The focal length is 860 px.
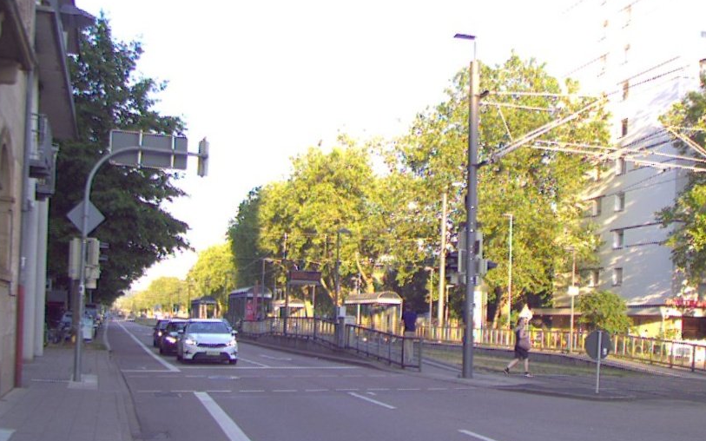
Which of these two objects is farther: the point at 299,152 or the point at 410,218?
the point at 299,152

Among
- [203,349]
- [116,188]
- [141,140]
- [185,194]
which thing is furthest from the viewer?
[185,194]

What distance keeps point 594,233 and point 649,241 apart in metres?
4.18

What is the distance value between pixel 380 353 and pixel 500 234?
37.1 m

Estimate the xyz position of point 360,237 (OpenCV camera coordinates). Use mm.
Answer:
(732, 1593, 79155)

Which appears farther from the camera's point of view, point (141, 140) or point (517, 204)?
point (517, 204)

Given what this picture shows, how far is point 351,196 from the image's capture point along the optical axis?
257 feet

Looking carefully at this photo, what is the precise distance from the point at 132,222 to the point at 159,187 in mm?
2051

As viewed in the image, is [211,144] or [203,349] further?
[203,349]

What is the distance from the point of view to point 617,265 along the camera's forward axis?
66626 millimetres

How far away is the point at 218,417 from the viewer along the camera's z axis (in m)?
12.9

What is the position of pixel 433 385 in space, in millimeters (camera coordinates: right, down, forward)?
(1795, 3525, 18932)

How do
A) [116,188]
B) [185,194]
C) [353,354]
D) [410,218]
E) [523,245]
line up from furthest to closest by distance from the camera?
1. [410,218]
2. [523,245]
3. [185,194]
4. [116,188]
5. [353,354]

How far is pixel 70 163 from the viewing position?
36230 mm

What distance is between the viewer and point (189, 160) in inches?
792

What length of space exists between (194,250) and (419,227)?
1334 inches

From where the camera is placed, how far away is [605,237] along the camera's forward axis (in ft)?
224

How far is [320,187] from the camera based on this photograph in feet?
251

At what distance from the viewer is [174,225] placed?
3932cm

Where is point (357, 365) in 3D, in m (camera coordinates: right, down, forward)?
(0.13, 4.25, 25.79)

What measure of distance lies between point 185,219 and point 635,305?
3496cm

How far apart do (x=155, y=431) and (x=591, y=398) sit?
28.9 feet

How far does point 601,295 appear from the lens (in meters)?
57.1
